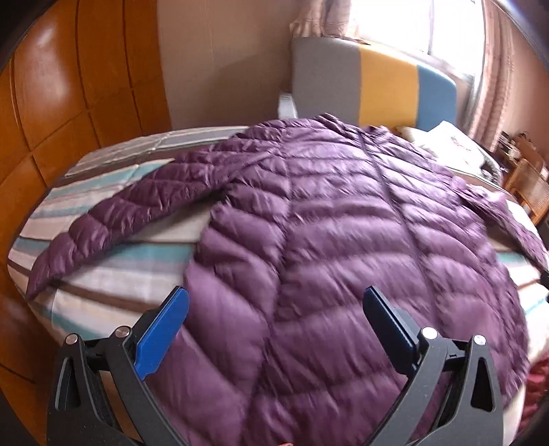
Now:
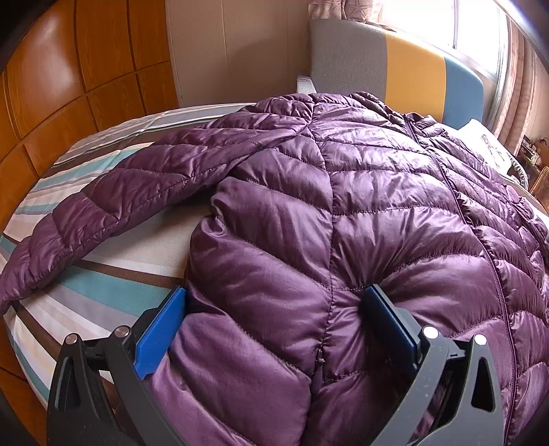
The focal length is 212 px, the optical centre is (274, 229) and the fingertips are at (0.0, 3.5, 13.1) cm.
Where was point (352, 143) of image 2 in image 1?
[309, 158]
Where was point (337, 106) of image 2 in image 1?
[302, 129]
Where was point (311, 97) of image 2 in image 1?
[283, 123]
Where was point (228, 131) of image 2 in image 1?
[226, 154]
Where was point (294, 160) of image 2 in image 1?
[268, 172]
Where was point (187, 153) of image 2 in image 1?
[201, 169]
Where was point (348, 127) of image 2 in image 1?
[308, 146]
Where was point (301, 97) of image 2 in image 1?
[275, 124]
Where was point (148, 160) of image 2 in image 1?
[173, 173]
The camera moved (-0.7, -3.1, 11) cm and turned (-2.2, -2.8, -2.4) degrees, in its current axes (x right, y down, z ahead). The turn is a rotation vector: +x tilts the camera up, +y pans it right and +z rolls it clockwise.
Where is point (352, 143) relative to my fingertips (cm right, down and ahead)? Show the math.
Match in image 1: (309, 158)
Lens distortion: too large to triangulate
Depth ≈ 19.0 cm
Right of the camera ≈ 7.9 cm
Down from the camera ≈ -8.6 cm
From the fingertips = (right, down, depth) - fingertips = (7.9, -8.6, 19.0) - (0.0, 3.5, 13.1) = (7.9, -12.1, 5.9) cm
Would closing now pinch that exact spot? no
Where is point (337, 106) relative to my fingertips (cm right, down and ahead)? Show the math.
Match in image 1: (302, 129)
Lens distortion: too large to triangulate
Depth ≈ 24.5 cm
Right of the camera ≈ 8.6 cm
Down from the camera ≈ -16.7 cm
From the fingertips = (right, down, depth) - fingertips = (8.6, -16.7, 24.5) - (0.0, 3.5, 13.1) = (8.6, -20.2, 11.4) cm
Would closing now pinch that exact spot? no
